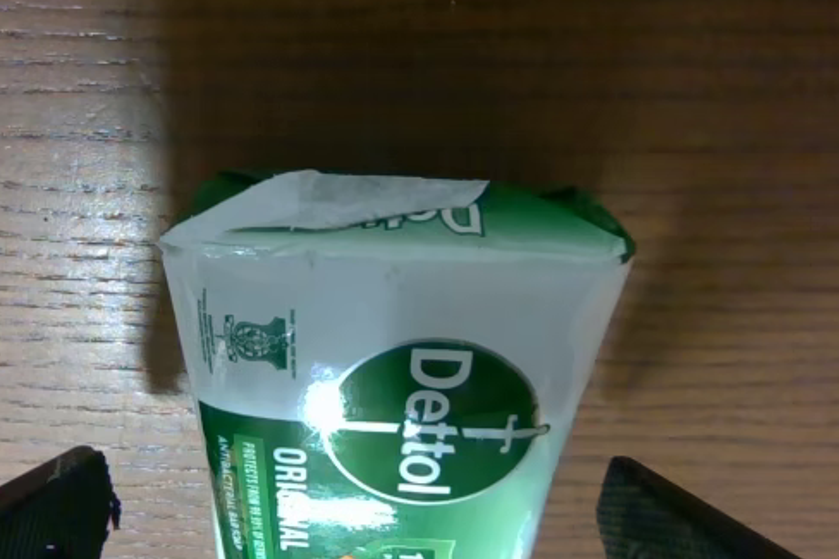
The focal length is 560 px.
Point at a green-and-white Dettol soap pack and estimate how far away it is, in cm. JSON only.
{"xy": [396, 300], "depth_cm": 6.3}
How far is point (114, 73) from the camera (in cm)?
7.9
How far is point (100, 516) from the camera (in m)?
0.094
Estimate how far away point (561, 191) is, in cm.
8.4
